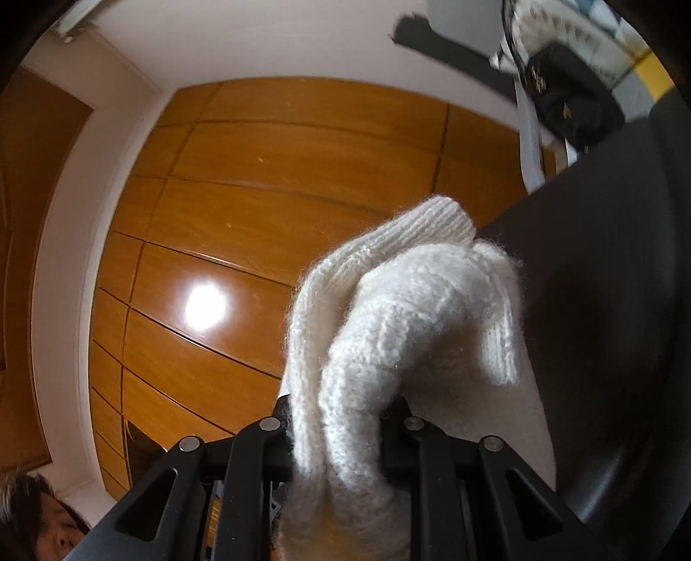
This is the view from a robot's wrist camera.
Of the point at (131, 409) and the point at (555, 207), the lower depth value goes to the point at (555, 207).
Relative to the camera, the point at (319, 237) sits at a depth of 1059 millimetres.
The distance from the camera to the point at (505, 134) is 983 millimetres.
